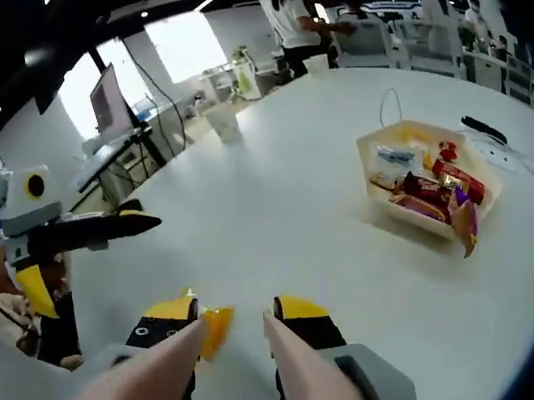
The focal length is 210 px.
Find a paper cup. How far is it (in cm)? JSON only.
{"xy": [222, 117], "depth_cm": 45.4}
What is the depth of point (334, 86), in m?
0.55
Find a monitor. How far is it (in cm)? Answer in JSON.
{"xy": [108, 102], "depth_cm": 57.0}
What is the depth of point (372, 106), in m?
0.37
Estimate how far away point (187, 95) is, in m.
4.27
